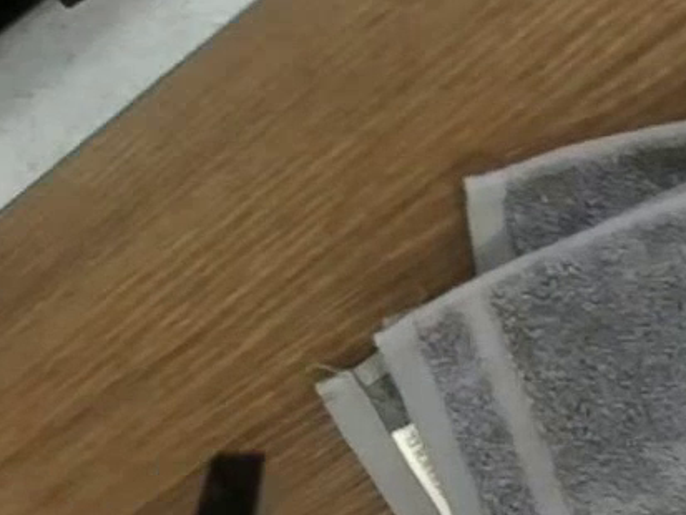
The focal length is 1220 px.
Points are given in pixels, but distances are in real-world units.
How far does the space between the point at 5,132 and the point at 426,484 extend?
843 millimetres

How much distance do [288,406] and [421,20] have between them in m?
0.14

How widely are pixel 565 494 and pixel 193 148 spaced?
0.17 meters

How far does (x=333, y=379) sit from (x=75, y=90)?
0.80 meters

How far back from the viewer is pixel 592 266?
38.8cm

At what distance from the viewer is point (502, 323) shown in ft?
1.31

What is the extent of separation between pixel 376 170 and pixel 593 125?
7.2 cm

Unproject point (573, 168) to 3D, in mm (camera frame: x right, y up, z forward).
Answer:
(75, 28, 393)

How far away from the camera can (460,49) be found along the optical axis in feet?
1.29

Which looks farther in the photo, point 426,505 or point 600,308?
point 426,505

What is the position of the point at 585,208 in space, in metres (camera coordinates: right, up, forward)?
(0.079, 0.016, 0.395)

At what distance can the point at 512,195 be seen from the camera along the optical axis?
0.40m

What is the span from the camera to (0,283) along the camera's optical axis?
0.42m

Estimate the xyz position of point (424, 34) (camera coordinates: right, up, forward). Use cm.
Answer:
(2.6, 7.0, 39.3)

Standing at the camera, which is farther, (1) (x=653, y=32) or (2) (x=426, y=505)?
(2) (x=426, y=505)

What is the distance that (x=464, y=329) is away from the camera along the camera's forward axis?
40.0cm

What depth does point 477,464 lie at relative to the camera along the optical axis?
16.12 inches

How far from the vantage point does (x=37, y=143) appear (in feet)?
3.81

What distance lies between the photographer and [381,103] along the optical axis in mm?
398

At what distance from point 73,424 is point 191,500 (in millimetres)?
49
